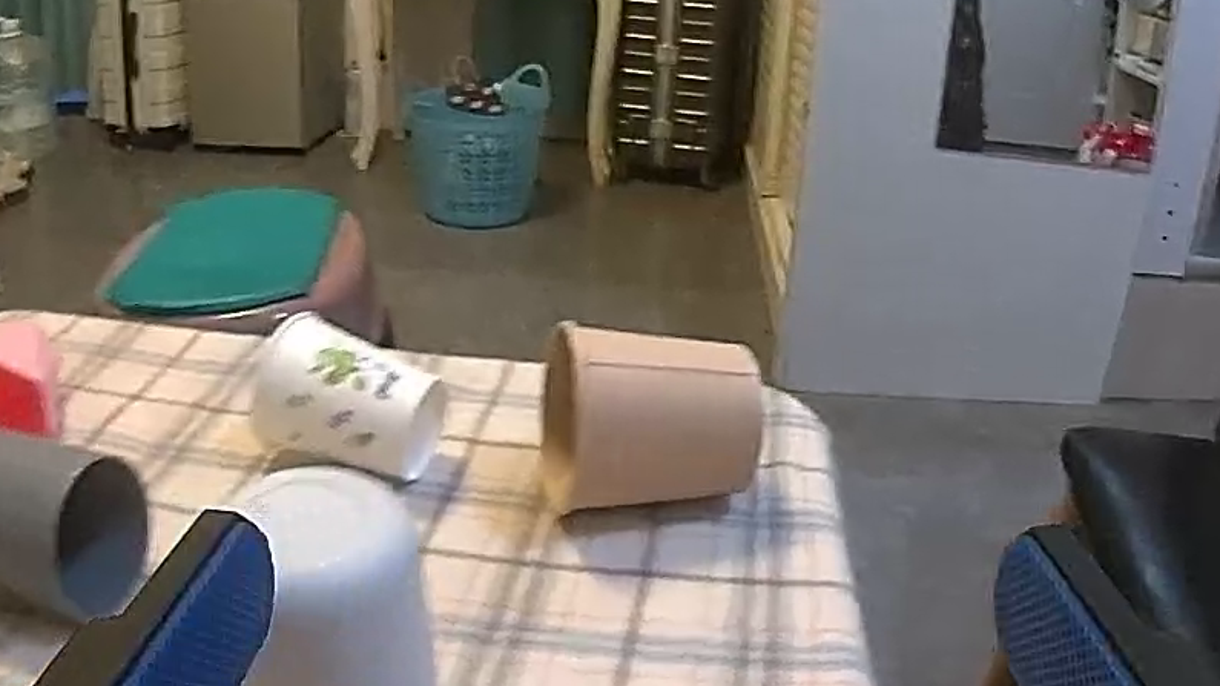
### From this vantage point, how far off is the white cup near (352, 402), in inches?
about 16.6 in

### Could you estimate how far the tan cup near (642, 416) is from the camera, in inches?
about 15.7 in

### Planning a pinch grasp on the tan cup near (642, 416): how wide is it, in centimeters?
about 7.4 cm

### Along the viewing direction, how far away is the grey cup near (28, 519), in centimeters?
about 29.7 cm

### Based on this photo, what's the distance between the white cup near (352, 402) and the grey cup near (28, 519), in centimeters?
about 16.3 cm

